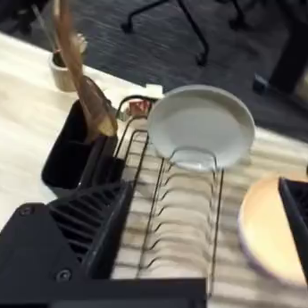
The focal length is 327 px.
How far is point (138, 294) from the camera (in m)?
0.103
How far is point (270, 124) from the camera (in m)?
1.810
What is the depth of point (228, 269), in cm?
50.9
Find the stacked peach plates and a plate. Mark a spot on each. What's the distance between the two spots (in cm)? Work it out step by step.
Stacked peach plates: pixel (270, 227), depth ~ 51.2 cm
Plate: pixel (201, 127), depth ~ 54.5 cm
Difference across the image ~ 19.3 cm
Depth difference = 54.5 - 51.2 = 3.3 cm
Distance = sqrt(difference across the image**2 + depth difference**2) = sqrt(19.3**2 + 3.3**2) = 19.6 cm
